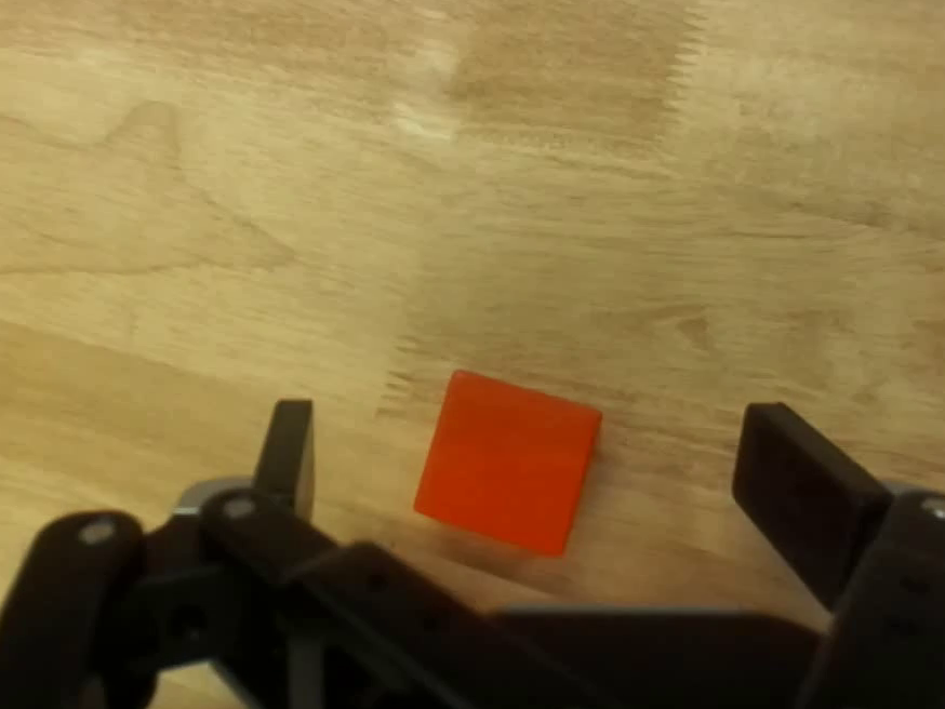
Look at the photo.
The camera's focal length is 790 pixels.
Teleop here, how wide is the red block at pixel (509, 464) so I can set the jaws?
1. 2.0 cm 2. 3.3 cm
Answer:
2.
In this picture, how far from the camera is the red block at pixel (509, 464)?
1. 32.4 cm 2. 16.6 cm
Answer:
2.
